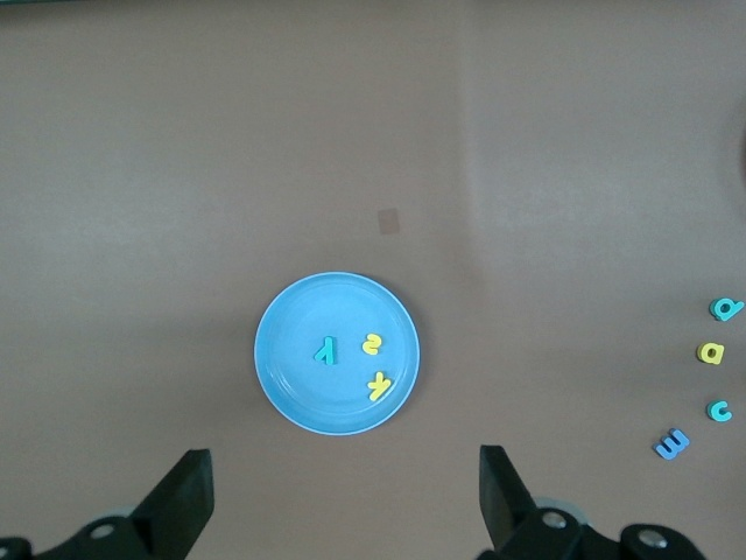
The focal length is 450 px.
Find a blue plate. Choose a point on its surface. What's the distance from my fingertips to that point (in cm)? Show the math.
Where the fingertips would meet: pixel (348, 456), depth ~ 16.4 cm
Blue plate: pixel (338, 379), depth ~ 56.0 cm
Forward = object depth - fingertip depth = 56.0 - 16.4 = 39.6 cm
Right of the fingertips ~ -3.7 cm
Down from the fingertips ~ 5.5 cm
Straight-line distance = sqrt(forward**2 + right**2 + down**2) = sqrt(39.6**2 + (-3.7)**2 + 5.5**2) = 40.2 cm
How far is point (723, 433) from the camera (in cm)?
54.5
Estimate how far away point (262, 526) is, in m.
0.582
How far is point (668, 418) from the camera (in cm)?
54.8
